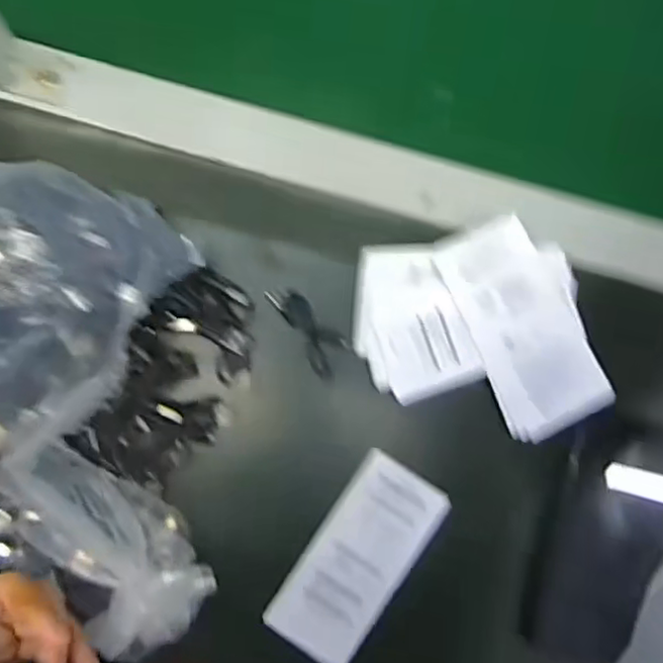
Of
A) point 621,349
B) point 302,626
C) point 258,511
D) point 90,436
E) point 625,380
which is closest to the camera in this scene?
point 90,436

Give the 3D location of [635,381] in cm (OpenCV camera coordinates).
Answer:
(22.2, 3.7, 49.4)

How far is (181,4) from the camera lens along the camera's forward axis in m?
0.72

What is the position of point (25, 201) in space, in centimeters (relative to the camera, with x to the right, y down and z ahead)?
(-14.5, -6.2, 31.3)

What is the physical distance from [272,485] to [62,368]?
1.193ft

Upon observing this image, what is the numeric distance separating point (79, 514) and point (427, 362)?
20.9cm

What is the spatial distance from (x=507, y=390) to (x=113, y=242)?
24.1 centimetres

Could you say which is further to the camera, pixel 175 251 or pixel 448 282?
pixel 448 282

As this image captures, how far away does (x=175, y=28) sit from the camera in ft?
2.39

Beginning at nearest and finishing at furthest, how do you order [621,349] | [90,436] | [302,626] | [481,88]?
1. [90,436]
2. [302,626]
3. [621,349]
4. [481,88]

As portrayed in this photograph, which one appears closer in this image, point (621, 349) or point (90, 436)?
point (90, 436)

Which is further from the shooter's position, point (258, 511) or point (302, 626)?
point (258, 511)

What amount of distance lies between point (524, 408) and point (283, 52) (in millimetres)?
552

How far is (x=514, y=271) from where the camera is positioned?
0.41 meters

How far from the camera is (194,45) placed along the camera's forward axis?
74.4 centimetres

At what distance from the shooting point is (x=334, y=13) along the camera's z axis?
76.3 cm

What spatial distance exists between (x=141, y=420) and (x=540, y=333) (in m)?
0.24

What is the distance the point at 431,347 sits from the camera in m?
0.40

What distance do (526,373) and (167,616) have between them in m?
0.24

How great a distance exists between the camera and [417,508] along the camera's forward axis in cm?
40.8

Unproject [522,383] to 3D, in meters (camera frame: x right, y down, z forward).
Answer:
(0.114, 0.031, 0.405)

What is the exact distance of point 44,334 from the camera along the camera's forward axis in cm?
30.5

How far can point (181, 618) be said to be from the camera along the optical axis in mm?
330
